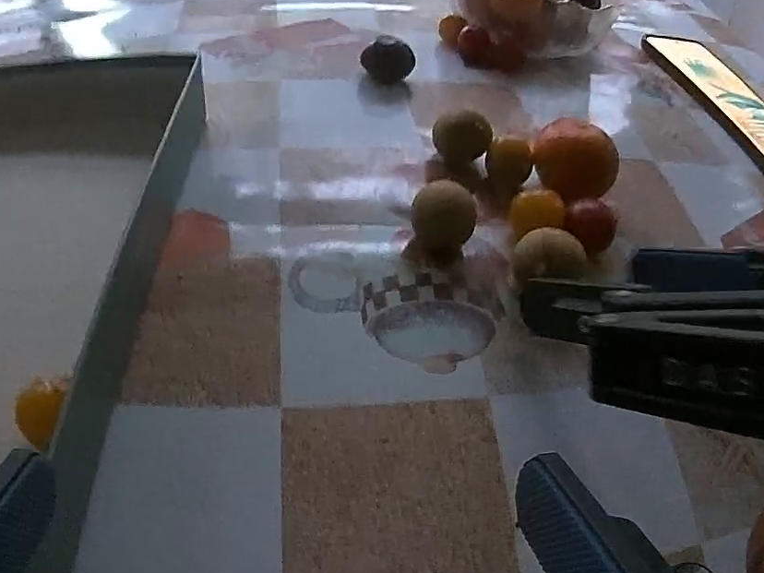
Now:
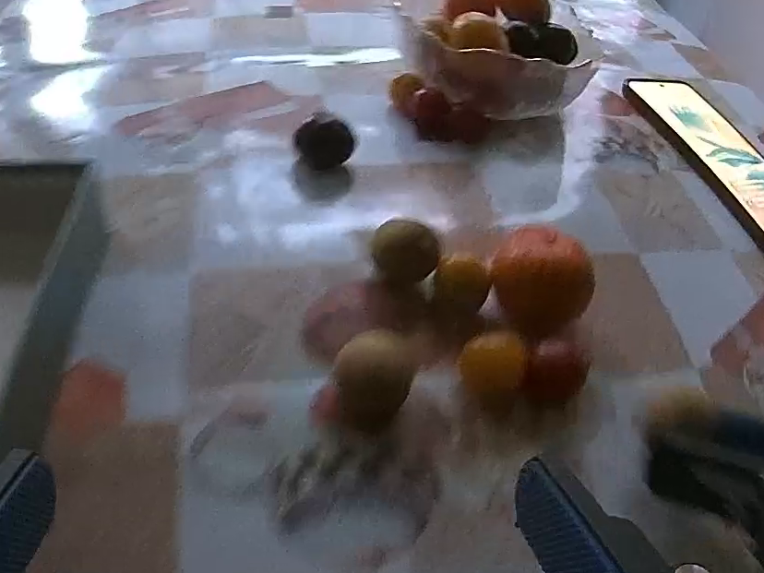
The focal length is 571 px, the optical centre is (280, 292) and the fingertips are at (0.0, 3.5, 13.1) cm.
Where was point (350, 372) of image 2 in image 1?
[424, 210]
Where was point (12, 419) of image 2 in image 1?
[132, 255]
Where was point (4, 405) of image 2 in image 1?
[126, 241]
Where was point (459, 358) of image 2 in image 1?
[509, 214]
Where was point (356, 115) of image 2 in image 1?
[413, 44]
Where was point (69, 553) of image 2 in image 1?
[177, 359]
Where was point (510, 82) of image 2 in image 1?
[543, 23]
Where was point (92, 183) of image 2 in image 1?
[199, 74]
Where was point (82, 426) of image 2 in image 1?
[190, 260]
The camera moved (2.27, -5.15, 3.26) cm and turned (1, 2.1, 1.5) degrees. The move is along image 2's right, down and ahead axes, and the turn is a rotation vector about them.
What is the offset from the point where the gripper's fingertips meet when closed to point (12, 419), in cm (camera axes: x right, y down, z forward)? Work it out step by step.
In image 1: (132, 255)
Lens distortion: too large to triangulate
Depth by eye ≈ 14.5 cm
Right of the camera ≈ -7.5 cm
Down from the camera ≈ 3.6 cm
Offset = (right, down, depth) - fingertips = (-7.5, 3.6, 14.5) - (0.0, 3.5, 13.1) = (-7.5, 0.1, 1.4) cm
If I closed now, would that point be between the fingertips? no
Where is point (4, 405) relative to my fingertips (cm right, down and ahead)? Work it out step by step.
In image 1: (126, 241)
Lens distortion: too large to triangulate
Depth by eye ≈ 14.0 cm
Right of the camera ≈ -7.5 cm
Down from the camera ≈ 3.1 cm
Offset = (right, down, depth) - fingertips = (-7.5, 3.1, 14.0) - (0.0, 3.5, 13.1) = (-7.5, -0.4, 0.9) cm
If I closed now, would that point be between the fingertips? no
